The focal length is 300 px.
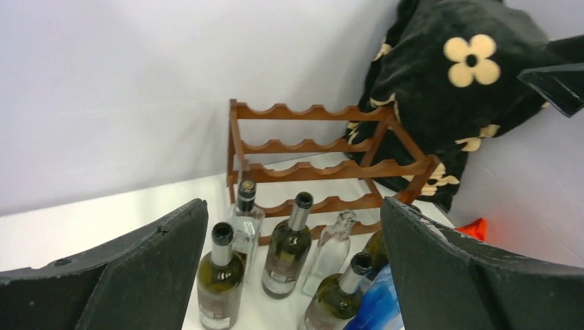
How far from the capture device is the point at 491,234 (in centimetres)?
86.7

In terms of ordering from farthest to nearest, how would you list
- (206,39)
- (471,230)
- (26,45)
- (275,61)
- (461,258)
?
(471,230)
(275,61)
(206,39)
(26,45)
(461,258)

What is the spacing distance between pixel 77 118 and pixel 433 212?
3.120 feet

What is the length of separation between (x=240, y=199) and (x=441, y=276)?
0.41 m

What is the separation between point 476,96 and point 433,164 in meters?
0.16

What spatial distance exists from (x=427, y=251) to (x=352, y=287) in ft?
1.18

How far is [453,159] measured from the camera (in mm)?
814

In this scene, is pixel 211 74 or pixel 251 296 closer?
pixel 251 296

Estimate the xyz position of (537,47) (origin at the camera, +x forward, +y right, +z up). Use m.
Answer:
(0.549, 0.450, 0.222)

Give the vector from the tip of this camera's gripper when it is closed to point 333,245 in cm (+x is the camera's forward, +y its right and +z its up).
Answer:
(37.3, 6.7, -12.2)

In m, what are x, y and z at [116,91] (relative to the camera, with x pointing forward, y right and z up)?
(0.592, -0.362, 0.151)

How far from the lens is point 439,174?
844mm

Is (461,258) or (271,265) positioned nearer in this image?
(461,258)

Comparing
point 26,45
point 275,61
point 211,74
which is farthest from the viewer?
point 275,61

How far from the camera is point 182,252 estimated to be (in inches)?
4.50

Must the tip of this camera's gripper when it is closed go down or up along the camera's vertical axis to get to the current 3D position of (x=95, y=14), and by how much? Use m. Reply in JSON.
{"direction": "up", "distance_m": 0.275}

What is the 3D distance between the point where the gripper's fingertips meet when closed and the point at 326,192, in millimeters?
747

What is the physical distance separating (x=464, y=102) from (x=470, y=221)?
0.46 m

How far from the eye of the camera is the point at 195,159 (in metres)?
0.81

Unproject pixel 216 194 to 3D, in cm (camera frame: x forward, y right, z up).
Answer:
(79.8, -21.4, -7.8)

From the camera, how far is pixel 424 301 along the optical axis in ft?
0.32

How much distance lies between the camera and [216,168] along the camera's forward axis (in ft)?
2.82

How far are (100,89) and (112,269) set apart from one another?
0.63 metres

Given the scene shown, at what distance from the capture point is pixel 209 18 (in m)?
0.59

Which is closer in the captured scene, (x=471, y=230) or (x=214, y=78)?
(x=214, y=78)

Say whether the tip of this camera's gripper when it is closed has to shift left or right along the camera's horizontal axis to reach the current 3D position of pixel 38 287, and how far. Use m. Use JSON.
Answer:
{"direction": "left", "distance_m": 0.043}

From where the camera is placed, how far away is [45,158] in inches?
24.11
